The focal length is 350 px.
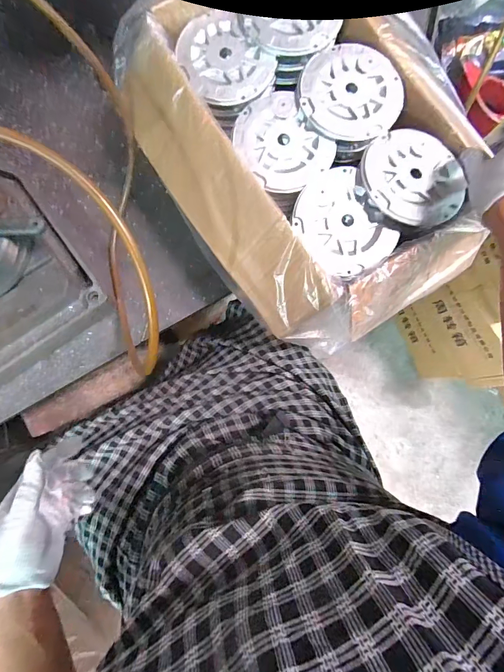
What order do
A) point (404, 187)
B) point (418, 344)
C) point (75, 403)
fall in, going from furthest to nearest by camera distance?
point (418, 344) → point (75, 403) → point (404, 187)

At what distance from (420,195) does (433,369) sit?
3.211ft

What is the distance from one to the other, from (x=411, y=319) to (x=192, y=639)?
3.868 feet

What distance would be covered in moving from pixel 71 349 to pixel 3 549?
326mm

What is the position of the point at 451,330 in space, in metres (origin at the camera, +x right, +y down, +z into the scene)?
(0.613, -0.018, 1.081)

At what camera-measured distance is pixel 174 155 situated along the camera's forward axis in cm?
47.5

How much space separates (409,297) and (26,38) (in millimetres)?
820

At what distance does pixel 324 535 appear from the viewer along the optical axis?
0.789ft

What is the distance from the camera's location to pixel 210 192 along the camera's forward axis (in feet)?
1.52

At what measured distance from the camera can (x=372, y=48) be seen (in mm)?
474

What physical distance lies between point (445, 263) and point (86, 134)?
2.135ft

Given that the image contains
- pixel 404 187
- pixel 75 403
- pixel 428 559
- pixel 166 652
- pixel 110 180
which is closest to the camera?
pixel 428 559

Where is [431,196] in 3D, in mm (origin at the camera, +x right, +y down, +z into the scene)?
(227, -177, 444)

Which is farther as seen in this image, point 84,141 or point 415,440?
point 415,440

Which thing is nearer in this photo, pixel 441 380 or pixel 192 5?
pixel 192 5

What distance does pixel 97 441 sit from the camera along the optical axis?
1.959 ft

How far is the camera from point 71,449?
0.41 m

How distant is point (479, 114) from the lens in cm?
66.6

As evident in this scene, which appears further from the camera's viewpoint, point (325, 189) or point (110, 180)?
point (110, 180)

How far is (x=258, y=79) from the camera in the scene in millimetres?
469

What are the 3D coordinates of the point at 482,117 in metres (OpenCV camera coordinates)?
(0.437, -0.414, 0.666)

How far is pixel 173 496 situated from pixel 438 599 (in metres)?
0.31

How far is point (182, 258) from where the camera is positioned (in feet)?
2.02
